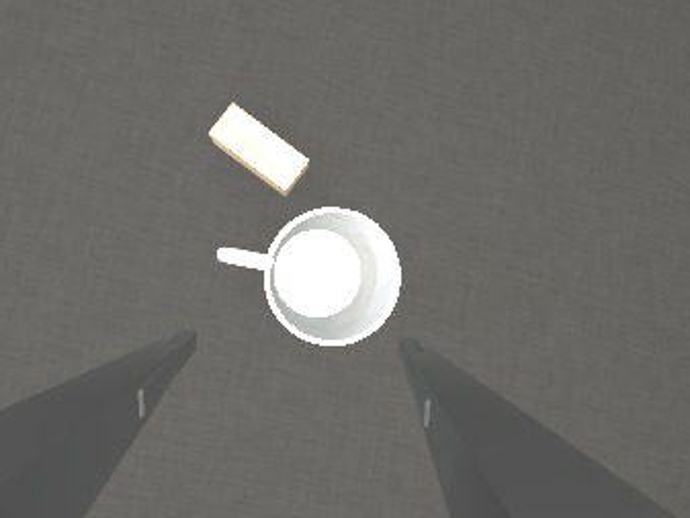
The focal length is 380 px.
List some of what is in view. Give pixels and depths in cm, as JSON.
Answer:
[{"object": "block", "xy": [259, 150], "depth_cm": 30.7}, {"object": "mug", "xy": [328, 275], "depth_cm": 33.7}]

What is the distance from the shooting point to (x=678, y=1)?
0.41 metres

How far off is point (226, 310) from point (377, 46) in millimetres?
279

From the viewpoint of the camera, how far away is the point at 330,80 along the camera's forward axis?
13.57 inches

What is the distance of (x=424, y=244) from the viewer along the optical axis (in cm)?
35.6

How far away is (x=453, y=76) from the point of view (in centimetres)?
36.4

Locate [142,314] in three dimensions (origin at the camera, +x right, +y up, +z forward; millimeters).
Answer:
(-172, -45, 315)

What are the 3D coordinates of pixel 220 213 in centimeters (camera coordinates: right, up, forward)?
(-11.1, 4.0, 32.7)

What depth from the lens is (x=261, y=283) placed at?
331 millimetres

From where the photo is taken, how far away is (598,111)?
0.39 meters

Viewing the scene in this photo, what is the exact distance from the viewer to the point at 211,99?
1.073 ft

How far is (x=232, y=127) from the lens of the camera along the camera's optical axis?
0.30 meters
